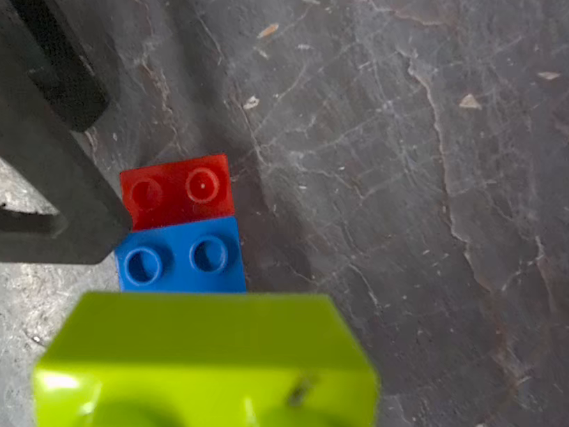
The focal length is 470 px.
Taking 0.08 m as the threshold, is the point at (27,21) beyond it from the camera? yes
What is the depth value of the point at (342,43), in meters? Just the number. 0.156
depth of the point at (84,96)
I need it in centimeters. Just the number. 13.8
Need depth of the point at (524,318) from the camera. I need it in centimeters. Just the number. 16.6
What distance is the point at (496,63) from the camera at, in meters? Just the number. 0.162
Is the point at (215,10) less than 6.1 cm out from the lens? no
